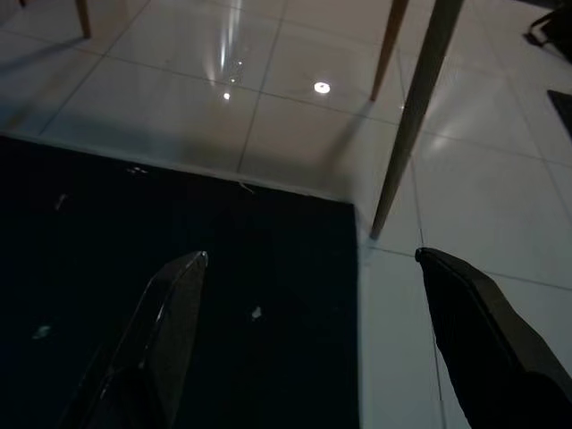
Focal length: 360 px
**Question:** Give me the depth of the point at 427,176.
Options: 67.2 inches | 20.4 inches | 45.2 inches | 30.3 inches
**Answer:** 45.2 inches

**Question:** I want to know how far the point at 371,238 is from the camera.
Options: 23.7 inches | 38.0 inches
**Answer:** 38.0 inches

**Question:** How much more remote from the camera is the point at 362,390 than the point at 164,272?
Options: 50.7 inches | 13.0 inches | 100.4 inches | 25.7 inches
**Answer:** 25.7 inches

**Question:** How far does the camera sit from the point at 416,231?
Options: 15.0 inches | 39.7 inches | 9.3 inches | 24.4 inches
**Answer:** 39.7 inches

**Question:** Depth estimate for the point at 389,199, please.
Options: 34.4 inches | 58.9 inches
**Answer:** 34.4 inches

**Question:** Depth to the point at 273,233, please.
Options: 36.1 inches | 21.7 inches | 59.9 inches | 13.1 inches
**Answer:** 36.1 inches

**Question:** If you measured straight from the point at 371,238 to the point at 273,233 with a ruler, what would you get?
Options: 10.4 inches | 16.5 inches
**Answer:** 10.4 inches

